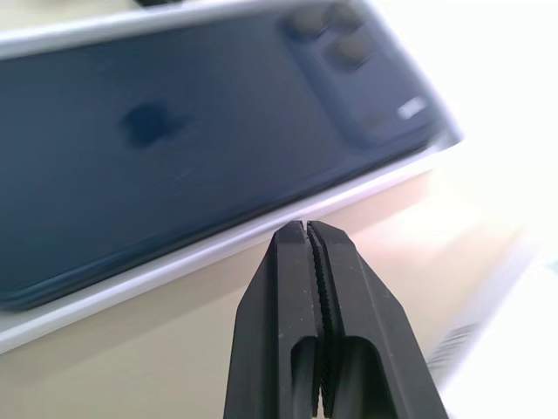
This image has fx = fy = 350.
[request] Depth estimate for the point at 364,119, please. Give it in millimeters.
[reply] 131 mm.
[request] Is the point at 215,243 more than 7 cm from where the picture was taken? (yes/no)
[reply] Yes.
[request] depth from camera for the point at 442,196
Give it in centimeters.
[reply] 14.7 cm.
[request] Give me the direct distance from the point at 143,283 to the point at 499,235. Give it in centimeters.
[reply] 14.3 cm.
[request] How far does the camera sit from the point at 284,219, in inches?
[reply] 4.2 in.
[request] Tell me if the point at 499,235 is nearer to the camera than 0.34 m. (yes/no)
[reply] Yes.
